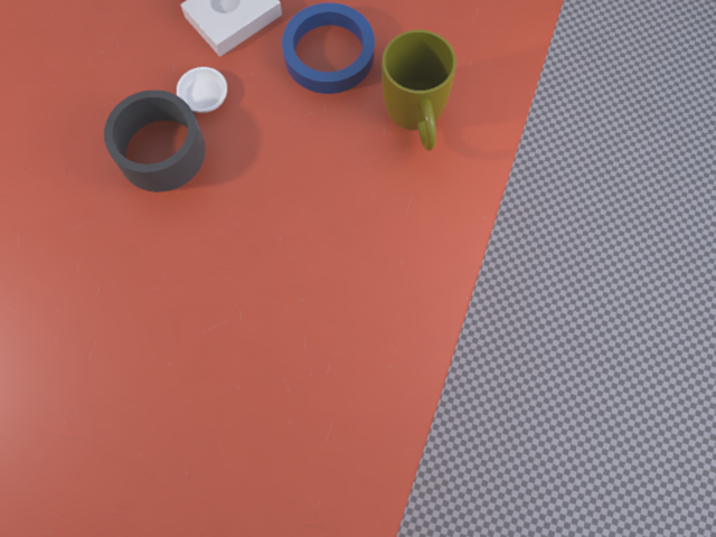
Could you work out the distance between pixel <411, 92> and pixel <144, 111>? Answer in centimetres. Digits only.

28.2

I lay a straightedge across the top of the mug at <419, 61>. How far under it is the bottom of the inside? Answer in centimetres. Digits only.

8.1

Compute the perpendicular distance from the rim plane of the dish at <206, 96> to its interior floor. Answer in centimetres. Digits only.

1.1

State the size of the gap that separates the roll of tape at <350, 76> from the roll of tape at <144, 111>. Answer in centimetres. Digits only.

11.6

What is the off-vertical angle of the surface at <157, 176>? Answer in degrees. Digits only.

1

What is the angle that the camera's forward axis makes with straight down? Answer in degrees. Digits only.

19

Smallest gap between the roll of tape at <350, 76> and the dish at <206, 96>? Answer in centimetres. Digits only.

6.8

